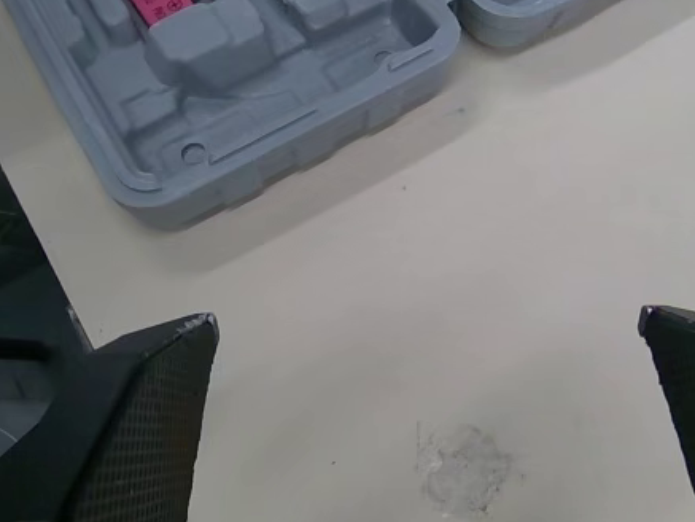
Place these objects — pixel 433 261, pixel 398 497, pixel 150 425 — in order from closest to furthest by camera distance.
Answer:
1. pixel 150 425
2. pixel 398 497
3. pixel 433 261

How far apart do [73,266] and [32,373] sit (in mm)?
747

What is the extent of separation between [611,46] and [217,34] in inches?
5.40

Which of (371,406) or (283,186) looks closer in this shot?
(371,406)

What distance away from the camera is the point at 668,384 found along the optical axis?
0.309ft

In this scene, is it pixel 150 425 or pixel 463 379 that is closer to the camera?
pixel 150 425

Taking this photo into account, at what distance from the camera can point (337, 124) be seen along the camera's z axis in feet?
0.629

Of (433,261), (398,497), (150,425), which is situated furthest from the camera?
(433,261)

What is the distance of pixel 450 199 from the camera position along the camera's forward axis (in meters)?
0.200

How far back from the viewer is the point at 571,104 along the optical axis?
213mm

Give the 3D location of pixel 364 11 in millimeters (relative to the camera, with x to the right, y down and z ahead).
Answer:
(6, -84, 212)

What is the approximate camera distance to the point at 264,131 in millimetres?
184

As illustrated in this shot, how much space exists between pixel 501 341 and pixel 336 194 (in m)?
0.069

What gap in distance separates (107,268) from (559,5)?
16.6 cm

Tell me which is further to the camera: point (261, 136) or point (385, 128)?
point (385, 128)

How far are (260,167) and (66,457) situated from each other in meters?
0.136

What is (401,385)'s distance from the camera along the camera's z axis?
179 millimetres

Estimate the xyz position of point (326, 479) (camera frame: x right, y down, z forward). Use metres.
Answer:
(-0.006, 0.060, 0.171)

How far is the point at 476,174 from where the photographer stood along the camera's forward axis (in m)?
0.203

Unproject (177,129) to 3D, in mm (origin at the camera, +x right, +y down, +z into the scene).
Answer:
(-54, -41, 200)

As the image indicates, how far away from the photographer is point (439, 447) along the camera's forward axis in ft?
0.568

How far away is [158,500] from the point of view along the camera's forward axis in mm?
74

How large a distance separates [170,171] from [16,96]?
0.232 feet
